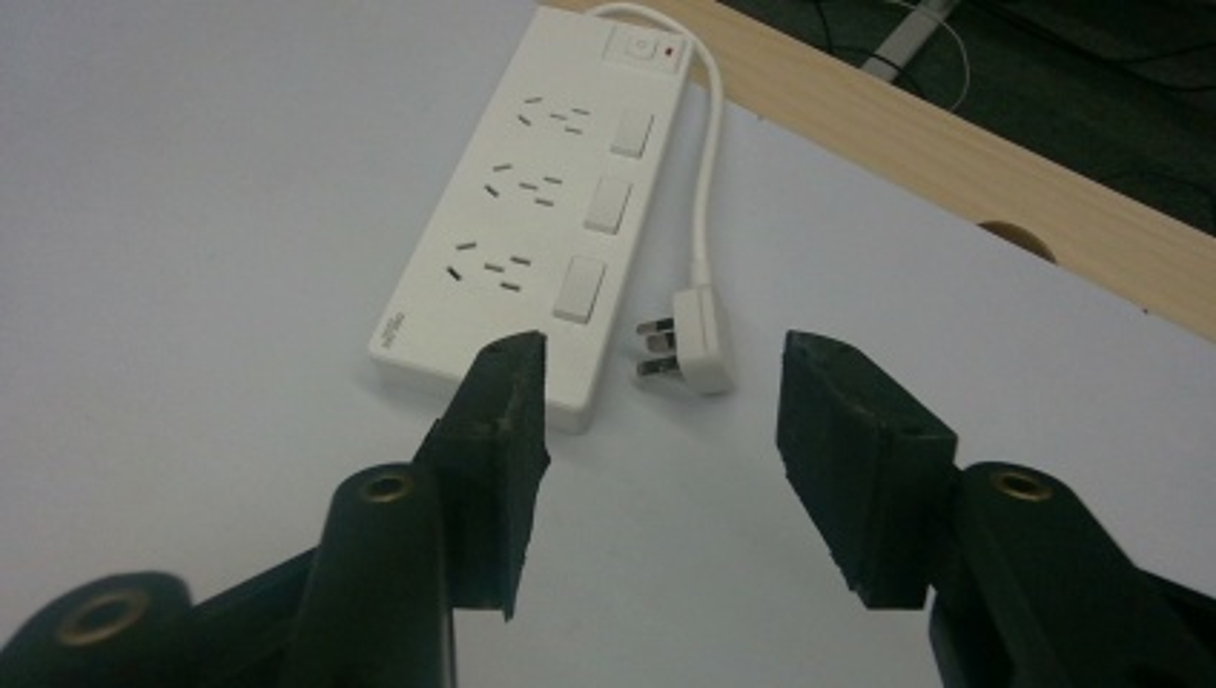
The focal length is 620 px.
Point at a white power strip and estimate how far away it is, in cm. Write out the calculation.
Pixel: (526, 250)
Endpoints: (449, 183), (636, 236)
Apparent size = sqrt((636 - 449)^2 + (236 - 183)^2) = 194 px
Real size ≈ 8.4 cm
Depth = focal length * real size / apparent size = 620 * 8.4 / 194 = 26.8 cm
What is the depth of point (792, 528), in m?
0.226
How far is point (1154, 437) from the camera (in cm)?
24.6
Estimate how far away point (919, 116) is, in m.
0.346
